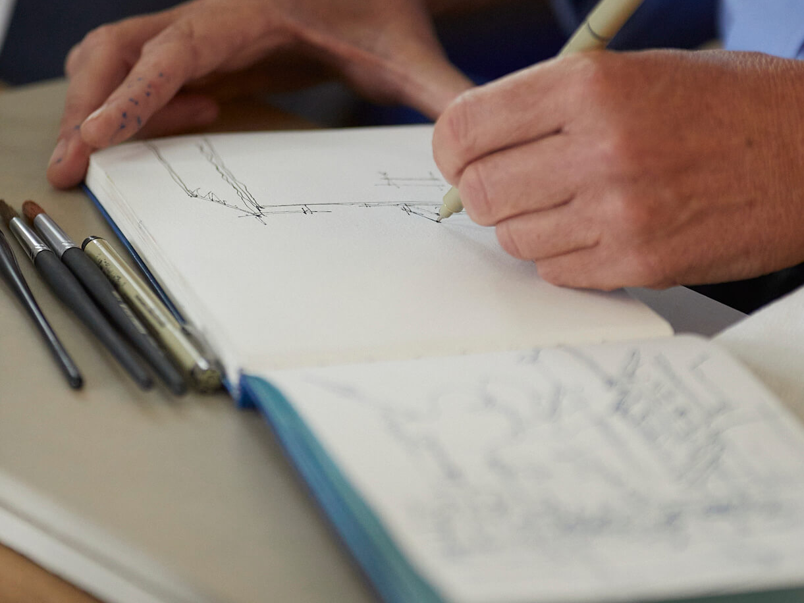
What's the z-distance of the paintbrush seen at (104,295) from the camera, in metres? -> About 0.609 m
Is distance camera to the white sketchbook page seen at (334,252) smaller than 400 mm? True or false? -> False
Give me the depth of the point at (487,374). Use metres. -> About 0.557 m
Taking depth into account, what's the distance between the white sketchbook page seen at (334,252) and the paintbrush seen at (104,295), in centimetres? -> About 8.0 cm
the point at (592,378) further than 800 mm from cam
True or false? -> False
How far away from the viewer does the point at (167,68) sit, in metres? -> About 0.736 m
